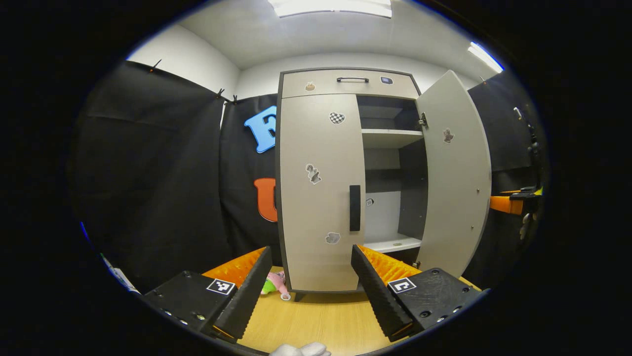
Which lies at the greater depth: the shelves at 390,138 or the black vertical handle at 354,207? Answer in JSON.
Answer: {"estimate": "shelves"}
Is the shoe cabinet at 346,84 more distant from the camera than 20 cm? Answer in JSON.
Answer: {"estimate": true}
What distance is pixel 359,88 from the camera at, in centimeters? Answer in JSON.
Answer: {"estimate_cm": 43.7}
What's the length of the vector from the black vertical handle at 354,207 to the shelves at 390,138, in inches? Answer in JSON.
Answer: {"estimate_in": 12.1}
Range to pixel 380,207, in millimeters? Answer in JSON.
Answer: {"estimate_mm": 694}
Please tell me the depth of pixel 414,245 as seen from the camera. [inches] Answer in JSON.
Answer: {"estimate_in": 17.4}
